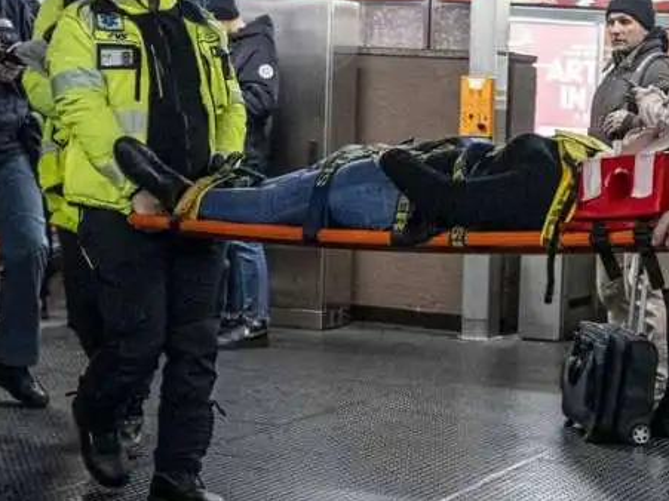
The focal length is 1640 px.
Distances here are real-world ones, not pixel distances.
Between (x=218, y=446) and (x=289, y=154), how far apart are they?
3.84 m

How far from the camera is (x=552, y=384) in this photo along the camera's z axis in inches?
298

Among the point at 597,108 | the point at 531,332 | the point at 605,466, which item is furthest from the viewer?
the point at 531,332

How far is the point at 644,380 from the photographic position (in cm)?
607

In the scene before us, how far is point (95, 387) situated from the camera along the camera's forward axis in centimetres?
476

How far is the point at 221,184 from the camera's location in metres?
4.46

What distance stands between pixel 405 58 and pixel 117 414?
5043 mm

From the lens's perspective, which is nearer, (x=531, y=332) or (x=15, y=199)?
(x=15, y=199)

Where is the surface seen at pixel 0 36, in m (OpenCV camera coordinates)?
(-1.28, -0.82, 6.36)

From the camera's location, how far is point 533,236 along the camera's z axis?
13.2 ft

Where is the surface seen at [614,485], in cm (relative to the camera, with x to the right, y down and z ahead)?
(93, 78, 541)

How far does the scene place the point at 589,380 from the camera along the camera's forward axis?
6155 millimetres

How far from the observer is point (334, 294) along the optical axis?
9.53 meters

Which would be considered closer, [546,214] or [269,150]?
[546,214]

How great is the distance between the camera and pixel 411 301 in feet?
31.3

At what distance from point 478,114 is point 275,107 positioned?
1108mm

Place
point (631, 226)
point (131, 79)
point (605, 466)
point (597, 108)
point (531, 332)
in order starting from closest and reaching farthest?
point (631, 226) < point (131, 79) < point (605, 466) < point (597, 108) < point (531, 332)

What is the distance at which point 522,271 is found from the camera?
922 centimetres

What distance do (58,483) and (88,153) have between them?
1263mm

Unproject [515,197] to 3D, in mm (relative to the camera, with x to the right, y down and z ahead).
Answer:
(456, -133, 4119)

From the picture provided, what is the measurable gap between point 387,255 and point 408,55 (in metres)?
1.18

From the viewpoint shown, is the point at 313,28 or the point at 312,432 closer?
the point at 312,432

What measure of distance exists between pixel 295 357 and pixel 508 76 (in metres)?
2.20
